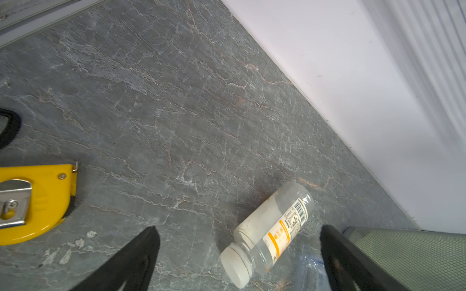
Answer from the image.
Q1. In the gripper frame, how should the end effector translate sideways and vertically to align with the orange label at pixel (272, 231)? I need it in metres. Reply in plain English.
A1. To line the gripper up with the orange label at pixel (272, 231) in its own frame, it should move 0.046 m to the right and 0.091 m down.

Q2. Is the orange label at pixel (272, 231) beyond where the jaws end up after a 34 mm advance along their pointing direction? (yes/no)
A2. yes

